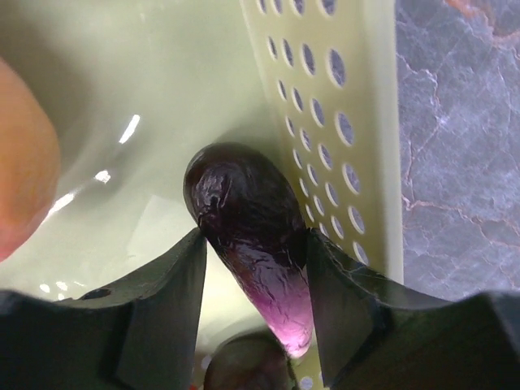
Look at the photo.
**Question:** How far away from the viewer does the dark purple eggplant near (240,201) sit? A rough figure will do. Don't use digits.
**Answer:** twelve centimetres

